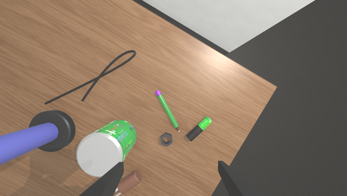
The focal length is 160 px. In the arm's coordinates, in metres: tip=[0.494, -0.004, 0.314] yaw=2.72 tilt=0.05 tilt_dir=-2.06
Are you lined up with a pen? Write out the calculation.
Pen: pixel (167, 110)
Spot straight below the gripper: (170, 112)
Error right in the image ≈ -0.007 m
Error up in the image ≈ 0.006 m
Image right, in the arm's axes = (cos(yaw), sin(yaw)) = (cos(2.72), sin(2.72)) = (-0.912, 0.409)
Image up, in the arm's axes = (-sin(yaw), cos(yaw)) = (-0.409, -0.912)
Move = error right × image right + error up × image up = -0.007 × (-0.912, 0.409) + 0.006 × (-0.409, -0.912) = (0.004, -0.008) m
New position = tip + move = (0.494, -0.004) + (0.004, -0.008) = (0.498, -0.012) m
Length of the move = √(0.004² + (-0.008)²) = 0.009 m
Lined up (within 0.02 m)? 0.009 < 0.02, so yes
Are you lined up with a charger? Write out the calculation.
Charger: pixel (128, 182)
Spot straight below the gripper: (170, 112)
Error right in the image ≈ -0.089 m
Error up in the image ≈ -0.147 m
Image right, in the arm's axes = (cos(yaw), sin(yaw)) = (cos(2.72), sin(2.72)) = (-0.912, 0.409)
Image up, in the arm's axes = (-sin(yaw), cos(yaw)) = (-0.409, -0.912)
Move = error right × image right + error up × image up = -0.089 × (-0.912, 0.409) + (-0.147) × (-0.409, -0.912) = (0.141, 0.098) m
New position = tip + move = (0.494, -0.004) + (0.141, 0.098) = (0.635, 0.094) m
Length of the move = √(0.141² + 0.098²) = 0.172 m
Lined up (within 0.02 m)? 0.172 ≥ 0.02, so no
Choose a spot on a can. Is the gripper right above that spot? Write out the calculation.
Can: pixel (106, 147)
Spot straight below the gripper: (170, 112)
Error right in the image ≈ -0.102 m
Error up in the image ≈ -0.040 m
Image right, in the arm's axes = (cos(yaw), sin(yaw)) = (cos(2.72), sin(2.72)) = (-0.912, 0.409)
Image up, in the arm's axes = (-sin(yaw), cos(yaw)) = (-0.409, -0.912)
Move = error right × image right + error up × image up = -0.102 × (-0.912, 0.409) + (-0.040) × (-0.409, -0.912) = (0.109, -0.005) m
New position = tip + move = (0.494, -0.004) + (0.109, -0.005) = (0.603, -0.009) m
Length of the move = √(0.109² + (-0.005)²) = 0.109 m
Lined up (within 0.02 m)? 0.109 ≥ 0.02, so no
